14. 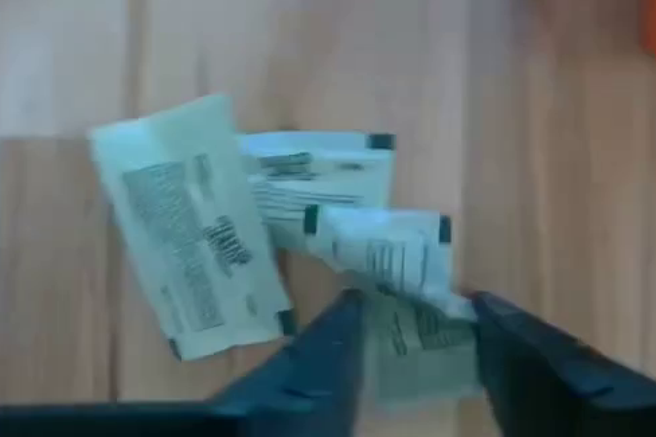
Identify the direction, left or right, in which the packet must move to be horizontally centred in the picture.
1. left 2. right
2
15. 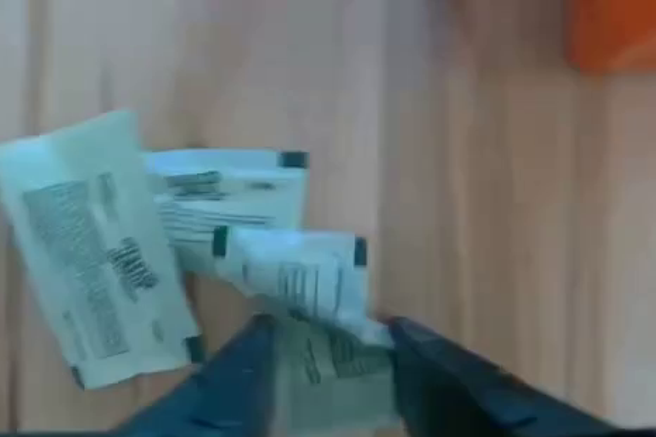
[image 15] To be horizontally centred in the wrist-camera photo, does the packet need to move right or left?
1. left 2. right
2
